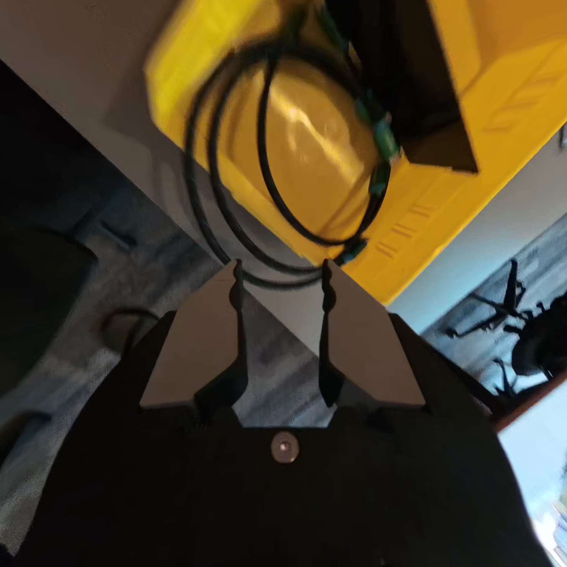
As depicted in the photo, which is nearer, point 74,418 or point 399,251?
point 399,251

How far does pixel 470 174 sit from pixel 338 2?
0.561 ft

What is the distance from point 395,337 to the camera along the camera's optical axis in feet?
0.27

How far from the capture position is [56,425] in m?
1.11

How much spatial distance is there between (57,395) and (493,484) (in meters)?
1.51

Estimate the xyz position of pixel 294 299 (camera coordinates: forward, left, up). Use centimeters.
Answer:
(30.1, -1.4, -2.0)

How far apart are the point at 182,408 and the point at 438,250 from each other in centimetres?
22.0

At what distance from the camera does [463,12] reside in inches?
8.52

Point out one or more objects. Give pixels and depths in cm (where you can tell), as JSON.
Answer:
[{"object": "yellow bin", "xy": [429, 221], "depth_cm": 21.8}, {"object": "HDMI cables", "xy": [219, 190]}]

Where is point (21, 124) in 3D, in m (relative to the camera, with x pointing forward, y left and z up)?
(0.257, 0.283, 0.172)

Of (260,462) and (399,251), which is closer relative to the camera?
(260,462)

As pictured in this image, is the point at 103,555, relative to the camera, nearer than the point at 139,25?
Yes

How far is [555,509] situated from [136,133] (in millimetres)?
6431

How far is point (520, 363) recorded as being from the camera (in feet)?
4.70

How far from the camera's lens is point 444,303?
0.41 m

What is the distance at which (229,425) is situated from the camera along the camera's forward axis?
56mm

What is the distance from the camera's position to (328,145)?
0.756 ft

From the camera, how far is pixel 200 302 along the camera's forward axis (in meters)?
0.10
